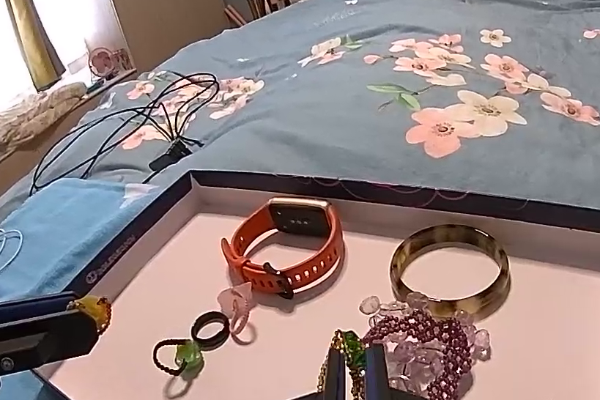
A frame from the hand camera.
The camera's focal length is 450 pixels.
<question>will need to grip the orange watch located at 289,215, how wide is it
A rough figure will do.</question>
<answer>~6cm.</answer>
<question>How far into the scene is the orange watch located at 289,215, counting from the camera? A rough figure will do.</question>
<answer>~27cm.</answer>
